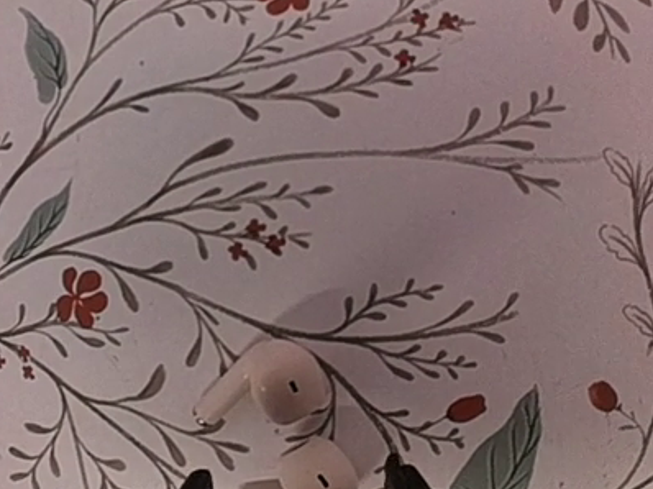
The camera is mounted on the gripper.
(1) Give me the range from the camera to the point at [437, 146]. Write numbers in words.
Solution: Five inches.
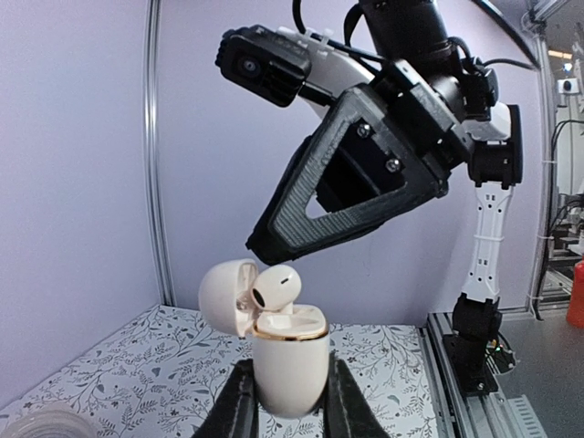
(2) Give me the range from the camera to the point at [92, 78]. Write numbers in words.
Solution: Twenty-three inches.
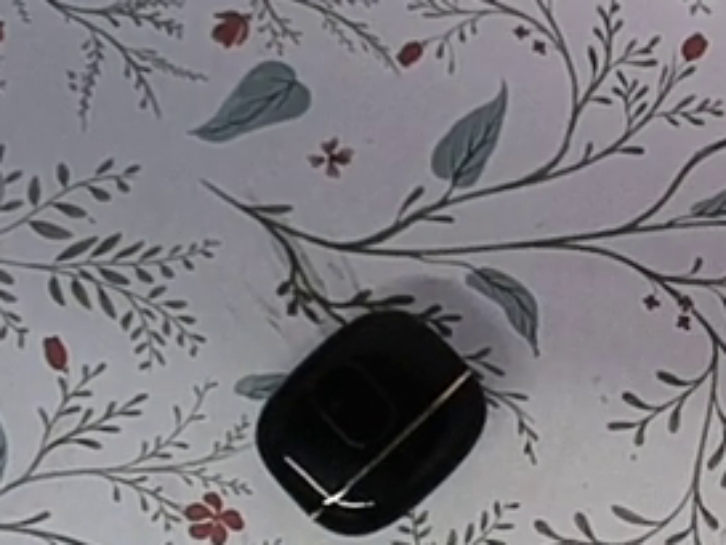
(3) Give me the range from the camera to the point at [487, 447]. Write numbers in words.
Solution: Nine inches.
